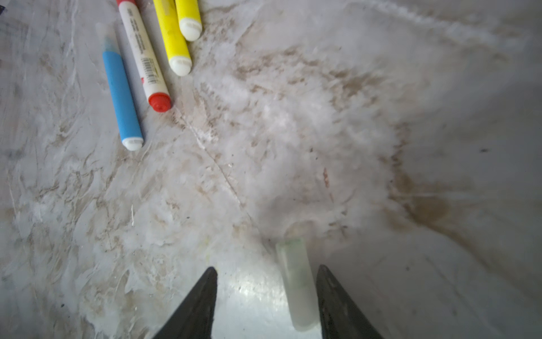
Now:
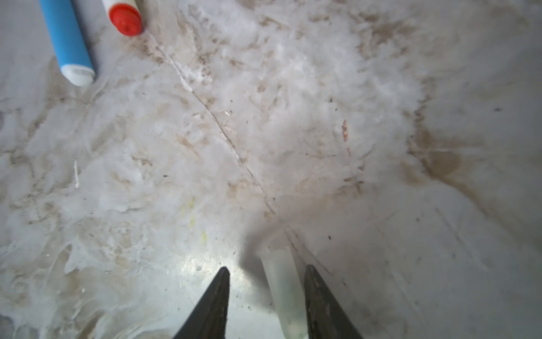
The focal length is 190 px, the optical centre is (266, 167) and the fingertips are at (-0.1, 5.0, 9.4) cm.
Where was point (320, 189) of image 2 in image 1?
[308, 232]
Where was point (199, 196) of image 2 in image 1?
[212, 235]
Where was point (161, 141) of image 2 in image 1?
[185, 189]
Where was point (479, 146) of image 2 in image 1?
[467, 191]
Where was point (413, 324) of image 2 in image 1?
out of view
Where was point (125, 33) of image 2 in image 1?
[159, 111]
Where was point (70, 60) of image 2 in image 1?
[127, 134]
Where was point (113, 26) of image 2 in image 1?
[152, 107]
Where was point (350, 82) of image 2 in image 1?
[327, 133]
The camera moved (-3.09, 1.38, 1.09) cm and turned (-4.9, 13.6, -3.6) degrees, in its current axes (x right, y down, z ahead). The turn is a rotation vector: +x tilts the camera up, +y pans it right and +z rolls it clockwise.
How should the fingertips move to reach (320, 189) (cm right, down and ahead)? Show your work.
In image 1: (308, 232)
Lens distortion: small
Without the rotation = (308, 232) rotated by (4.9, -13.6, 3.6) degrees = (258, 214)
Parallax in x = 258 − 320 = -62 px
Pixels from centre = 258 − 266 = -8 px
Depth = (focal length × move right − pixels from centre × move ahead) ÷ parallax = (190 × (-3.09) − (-8) × 1.09) ÷ (-62) = (-587.1 − (-8.72)) ÷ (-62) = -578.38 ÷ (-62) = 9.3 cm
Right of the camera = (x − centre x) × depth ÷ focal length = (320 − 266) × 9.3 ÷ 190 = 2.6 cm
Down from the camera = (y − centre y) × depth ÷ focal length = (189 − 167) × 9.3 ÷ 190 = 1.1 cm
Offset = (right, down, depth) − fingertips = (2.6, 1.1, 9.3) − (-0.1, 5.0, 9.4) = (2.7, -3.9, -0.1) cm
Between the fingers? no
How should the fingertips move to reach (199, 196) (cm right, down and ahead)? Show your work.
In image 1: (212, 235)
Lens distortion: small
Without the rotation = (212, 235) rotated by (4.9, -13.6, 3.6) degrees = (157, 218)
Parallax in x = 157 − 199 = -42 px
Pixels from centre = 157 − 266 = -109 px
Depth = (focal length × move right − pixels from centre × move ahead) ÷ parallax = (190 × (-3.09) − (-109) × 1.09) ÷ (-42) = (-587.1 − (-118.81)) ÷ (-42) = -468.29 ÷ (-42) = 11.1 cm
Right of the camera = (x − centre x) × depth ÷ focal length = (199 − 266) × 11.1 ÷ 190 = -3.9 cm
Down from the camera = (y − centre y) × depth ÷ focal length = (196 − 167) × 11.1 ÷ 190 = 1.7 cm
Offset = (right, down, depth) − fingertips = (-3.9, 1.7, 11.1) − (-0.1, 5.0, 9.4) = (-3.8, -3.3, 1.7) cm
Between the fingers? no
